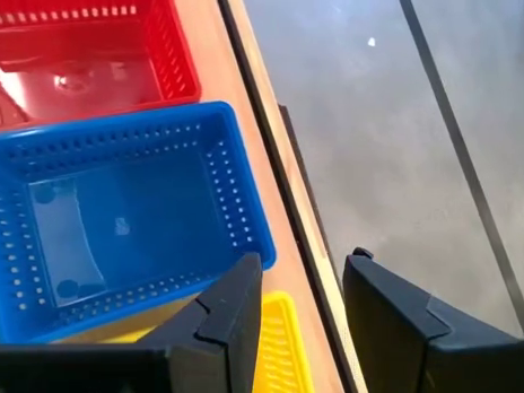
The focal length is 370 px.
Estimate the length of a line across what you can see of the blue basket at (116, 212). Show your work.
Actual size ~ 11.7 cm
Opposite edges: (96, 118), (139, 311)
Size in the image = sqrt((139 - 96)**2 + (311 - 118)**2) = 198 px
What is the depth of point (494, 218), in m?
1.648
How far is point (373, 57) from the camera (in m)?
1.571
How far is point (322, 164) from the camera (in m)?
1.374
